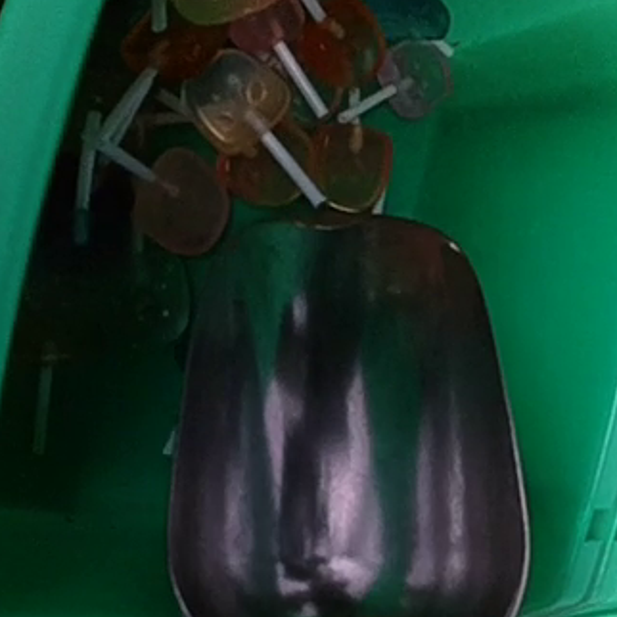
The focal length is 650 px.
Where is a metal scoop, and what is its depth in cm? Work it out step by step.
Location: (351, 516)
Edges: (171, 518), (525, 518)
Apparent span = 525 - 171 = 354 px
True span ~ 5.8 cm
Depth = focal length * true span / apparent span = 650 * 5.8 / 354 = 10.6 cm
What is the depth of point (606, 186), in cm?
12.6
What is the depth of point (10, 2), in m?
0.061
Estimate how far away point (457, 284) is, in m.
0.115
